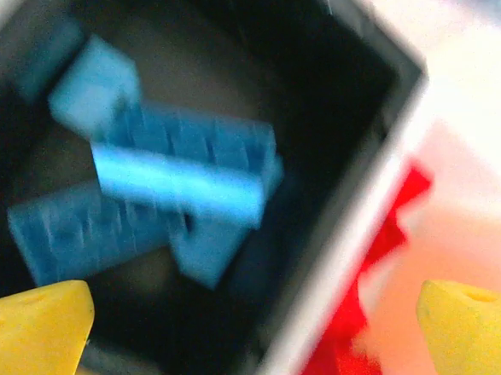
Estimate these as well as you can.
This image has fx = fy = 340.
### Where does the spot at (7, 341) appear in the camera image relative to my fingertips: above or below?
The spot at (7, 341) appears below the fingertips in the camera image.

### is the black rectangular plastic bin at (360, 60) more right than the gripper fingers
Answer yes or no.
Yes

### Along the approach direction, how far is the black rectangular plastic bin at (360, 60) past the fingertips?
Around 7.4 centimetres to go.

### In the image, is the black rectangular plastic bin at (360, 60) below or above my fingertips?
In the image, the black rectangular plastic bin at (360, 60) is above the fingertips.

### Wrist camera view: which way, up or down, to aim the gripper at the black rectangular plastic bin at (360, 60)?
Head up to aim at the black rectangular plastic bin at (360, 60).

